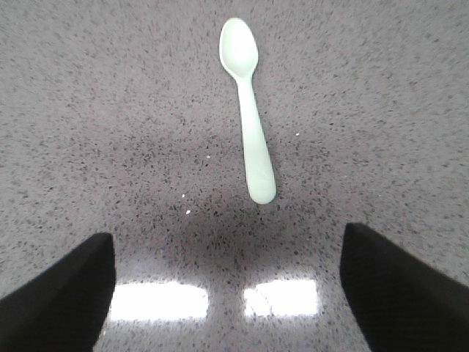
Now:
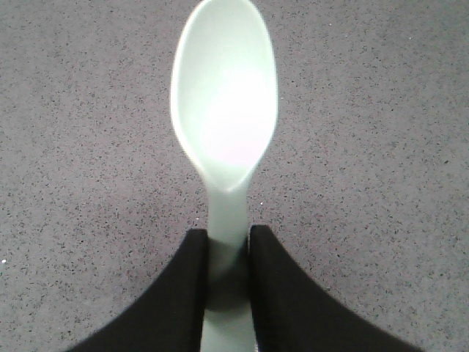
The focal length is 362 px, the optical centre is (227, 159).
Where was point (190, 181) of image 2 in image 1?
[196, 105]
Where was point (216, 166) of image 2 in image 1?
moved
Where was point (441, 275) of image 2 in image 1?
out of view
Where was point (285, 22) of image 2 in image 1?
out of view
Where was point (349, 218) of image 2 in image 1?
[421, 152]
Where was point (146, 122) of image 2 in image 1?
[132, 21]
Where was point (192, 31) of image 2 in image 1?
moved
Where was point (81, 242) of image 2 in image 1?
[51, 189]
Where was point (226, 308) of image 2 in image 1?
moved
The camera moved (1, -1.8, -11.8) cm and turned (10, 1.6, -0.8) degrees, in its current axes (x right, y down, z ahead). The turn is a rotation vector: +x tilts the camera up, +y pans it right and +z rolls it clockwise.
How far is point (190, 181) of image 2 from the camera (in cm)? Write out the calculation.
In image 1: (196, 105)
Lens distortion: small
Without the rotation = (196, 105) rotated by (-10, -1.6, 0.8) degrees = (186, 168)
Shift in y = 168 - 181 = -13 px
Pixels from centre = 168 - 159 = 9 px
Depth = (focal length * move down - pixels from centre * move ahead) / shift = (362 * (-1.8) - 9 * (-11.8)) / (-13) = (-651.6 - (-106.2)) / (-13) = -545.4 / (-13) = 42.0 cm
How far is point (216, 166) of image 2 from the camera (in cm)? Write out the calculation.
In image 1: it moved, so can't triangulate
Estimated depth ~ 10.8 cm
